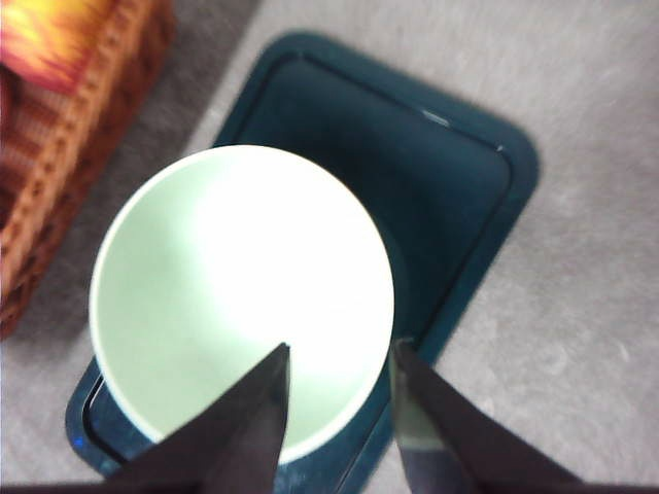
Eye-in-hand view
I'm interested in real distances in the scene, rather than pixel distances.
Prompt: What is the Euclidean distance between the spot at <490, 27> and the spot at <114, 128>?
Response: 21.0 cm

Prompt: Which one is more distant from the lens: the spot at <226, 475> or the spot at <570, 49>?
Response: the spot at <570, 49>

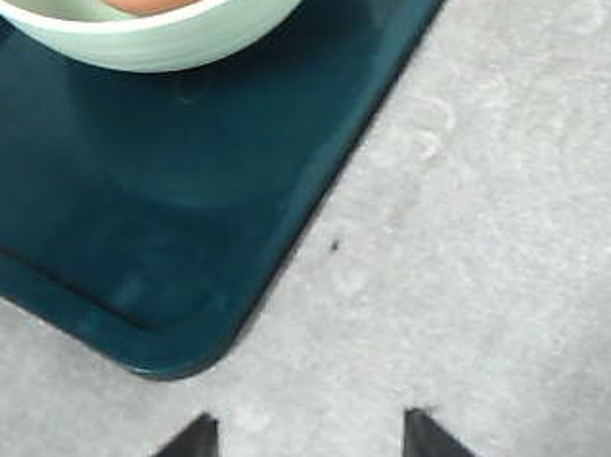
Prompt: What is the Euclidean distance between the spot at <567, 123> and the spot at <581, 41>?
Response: 3.2 cm

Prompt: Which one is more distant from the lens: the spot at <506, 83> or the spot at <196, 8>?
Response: the spot at <506, 83>

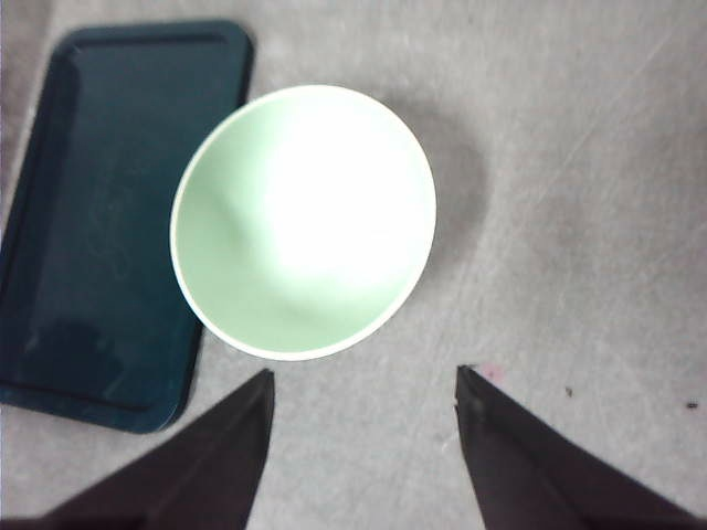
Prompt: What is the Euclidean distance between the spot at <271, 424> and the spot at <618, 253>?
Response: 20.5 cm

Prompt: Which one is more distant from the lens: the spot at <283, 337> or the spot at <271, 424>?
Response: the spot at <283, 337>

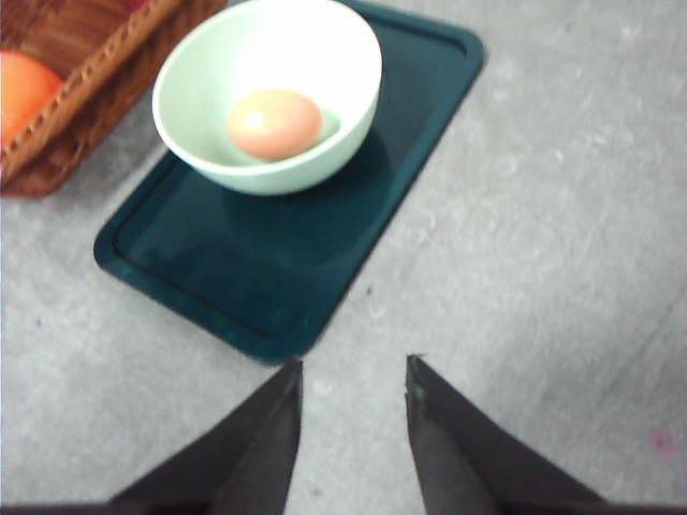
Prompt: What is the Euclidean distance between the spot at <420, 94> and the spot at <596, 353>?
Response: 19.7 cm

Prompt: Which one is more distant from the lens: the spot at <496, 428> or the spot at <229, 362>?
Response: the spot at <229, 362>

